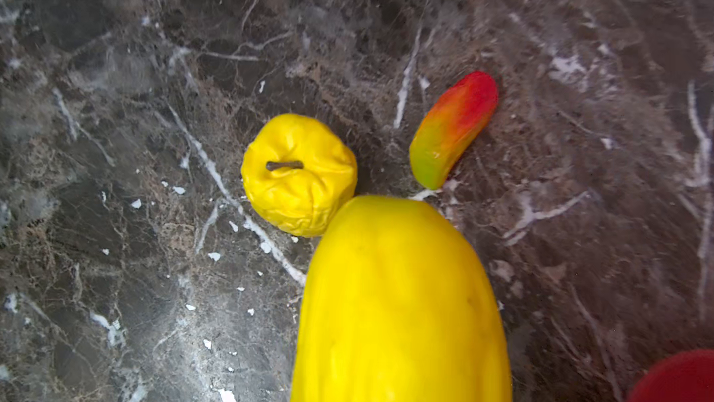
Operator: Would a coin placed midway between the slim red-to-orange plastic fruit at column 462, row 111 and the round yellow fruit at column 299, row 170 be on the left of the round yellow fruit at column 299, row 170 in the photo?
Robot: no
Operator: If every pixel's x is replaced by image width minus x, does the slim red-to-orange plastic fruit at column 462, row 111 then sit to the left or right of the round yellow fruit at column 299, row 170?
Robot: left
